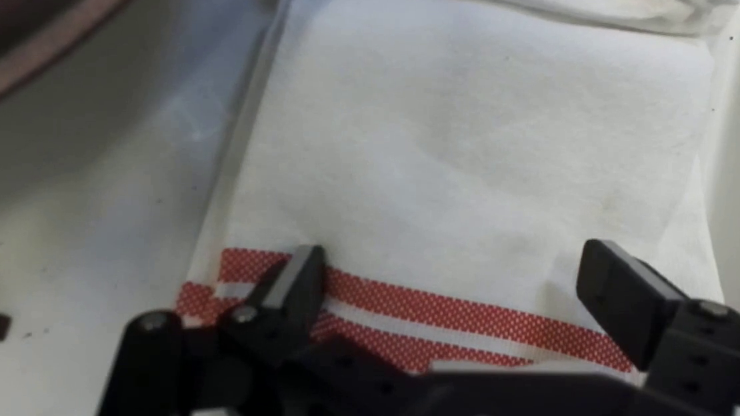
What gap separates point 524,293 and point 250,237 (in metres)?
0.088

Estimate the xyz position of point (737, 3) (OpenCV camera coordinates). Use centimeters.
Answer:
(12.1, -6.7, 16.4)

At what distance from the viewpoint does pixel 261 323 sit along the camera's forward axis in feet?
0.361

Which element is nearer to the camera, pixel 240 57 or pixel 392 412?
pixel 392 412

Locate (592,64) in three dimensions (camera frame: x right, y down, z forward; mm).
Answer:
(71, -46, 158)

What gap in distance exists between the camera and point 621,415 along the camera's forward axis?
0.081 meters

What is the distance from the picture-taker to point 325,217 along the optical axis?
0.150 meters

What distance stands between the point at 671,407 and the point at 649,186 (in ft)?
0.331

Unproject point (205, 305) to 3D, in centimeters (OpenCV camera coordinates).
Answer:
(-5.1, 3.0, 14.9)

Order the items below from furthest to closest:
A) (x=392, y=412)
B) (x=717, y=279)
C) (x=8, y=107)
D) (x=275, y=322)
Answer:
1. (x=717, y=279)
2. (x=8, y=107)
3. (x=275, y=322)
4. (x=392, y=412)

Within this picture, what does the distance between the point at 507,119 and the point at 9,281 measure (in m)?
0.158

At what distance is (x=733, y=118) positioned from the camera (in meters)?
0.191

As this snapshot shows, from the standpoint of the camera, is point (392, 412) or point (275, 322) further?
point (275, 322)

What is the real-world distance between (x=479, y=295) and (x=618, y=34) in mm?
96

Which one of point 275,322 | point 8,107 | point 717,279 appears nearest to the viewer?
point 275,322

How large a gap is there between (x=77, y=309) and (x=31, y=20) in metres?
0.082

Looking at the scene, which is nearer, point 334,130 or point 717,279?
point 334,130

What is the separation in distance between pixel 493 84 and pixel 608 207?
0.182 ft

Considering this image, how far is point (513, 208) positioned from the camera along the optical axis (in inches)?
6.21

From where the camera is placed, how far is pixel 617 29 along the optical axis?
16.5 cm

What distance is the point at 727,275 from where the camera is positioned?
18.3 cm

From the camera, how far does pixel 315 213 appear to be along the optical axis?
150 mm

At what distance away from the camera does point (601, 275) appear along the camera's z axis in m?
0.149
